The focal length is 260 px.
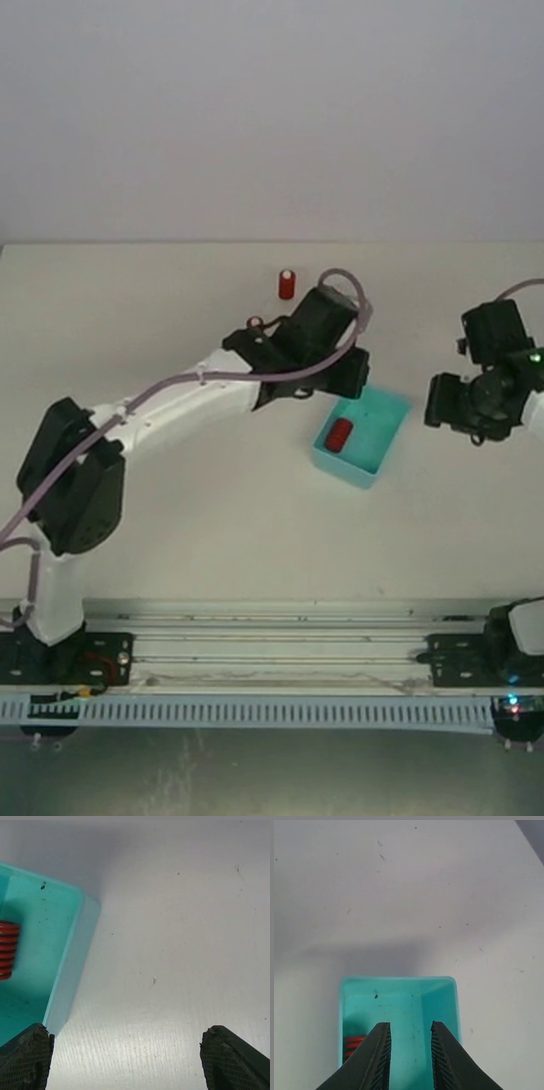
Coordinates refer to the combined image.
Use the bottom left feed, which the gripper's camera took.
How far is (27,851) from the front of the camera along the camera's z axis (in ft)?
0.779

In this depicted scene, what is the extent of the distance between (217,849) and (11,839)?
0.186 metres

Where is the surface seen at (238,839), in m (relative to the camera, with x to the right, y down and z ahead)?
(0.084, -0.095, 0.216)

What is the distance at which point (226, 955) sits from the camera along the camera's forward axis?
0.230 meters

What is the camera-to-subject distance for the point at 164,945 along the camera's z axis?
23.5 centimetres

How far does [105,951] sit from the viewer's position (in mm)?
242

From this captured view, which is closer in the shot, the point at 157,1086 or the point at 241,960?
the point at 241,960

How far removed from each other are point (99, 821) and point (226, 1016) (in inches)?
8.06

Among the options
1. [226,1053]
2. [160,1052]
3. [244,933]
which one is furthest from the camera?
[160,1052]

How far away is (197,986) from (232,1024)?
4.6cm

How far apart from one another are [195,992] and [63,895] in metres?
0.147

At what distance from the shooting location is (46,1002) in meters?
0.254

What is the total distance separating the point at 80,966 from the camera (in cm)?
24.0

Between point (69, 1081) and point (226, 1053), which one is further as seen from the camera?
point (69, 1081)

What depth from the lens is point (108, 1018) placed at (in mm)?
251

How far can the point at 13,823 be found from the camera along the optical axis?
0.771ft

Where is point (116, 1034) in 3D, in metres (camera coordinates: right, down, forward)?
(-0.018, 0.075, 0.252)
